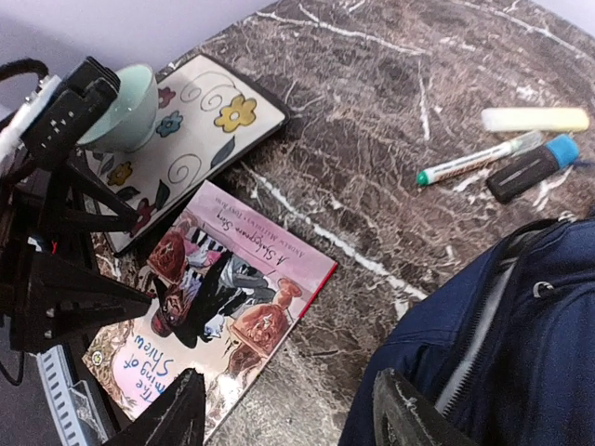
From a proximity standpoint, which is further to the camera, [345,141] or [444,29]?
[444,29]

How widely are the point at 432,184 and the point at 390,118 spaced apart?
0.079m

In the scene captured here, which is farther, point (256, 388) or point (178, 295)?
point (178, 295)

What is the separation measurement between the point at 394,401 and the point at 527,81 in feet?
1.162

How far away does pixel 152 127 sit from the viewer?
0.324 meters

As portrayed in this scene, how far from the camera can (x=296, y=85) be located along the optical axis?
12.73 inches

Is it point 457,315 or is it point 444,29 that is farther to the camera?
point 444,29

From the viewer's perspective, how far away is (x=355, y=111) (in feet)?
0.938

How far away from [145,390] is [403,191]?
0.254 meters

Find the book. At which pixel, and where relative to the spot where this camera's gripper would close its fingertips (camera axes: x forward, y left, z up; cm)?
(224, 308), offset (12.9, 4.7, -0.9)

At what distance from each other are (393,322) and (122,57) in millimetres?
507

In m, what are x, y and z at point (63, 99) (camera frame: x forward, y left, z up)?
(0.102, 0.093, 0.051)

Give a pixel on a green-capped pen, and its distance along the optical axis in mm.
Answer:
(474,163), 222 mm

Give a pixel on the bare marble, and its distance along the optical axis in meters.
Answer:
(289, 419), 0.186 meters

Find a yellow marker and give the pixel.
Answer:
(535, 120)

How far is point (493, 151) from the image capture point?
0.723 feet

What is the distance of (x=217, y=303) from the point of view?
0.225 metres

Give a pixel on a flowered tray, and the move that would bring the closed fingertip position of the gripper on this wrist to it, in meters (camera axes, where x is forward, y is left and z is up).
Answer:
[187,130], offset (0.227, 0.109, 0.152)

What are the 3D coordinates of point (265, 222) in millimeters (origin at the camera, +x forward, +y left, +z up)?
(241, 18, 1)

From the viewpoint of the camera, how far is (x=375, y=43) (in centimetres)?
32.8

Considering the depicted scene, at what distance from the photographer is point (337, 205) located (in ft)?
0.811

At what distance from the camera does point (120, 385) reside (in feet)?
0.689

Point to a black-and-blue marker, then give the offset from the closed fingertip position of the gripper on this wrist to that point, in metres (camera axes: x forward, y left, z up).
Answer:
(535,167), offset (0.107, -0.197, 0.097)
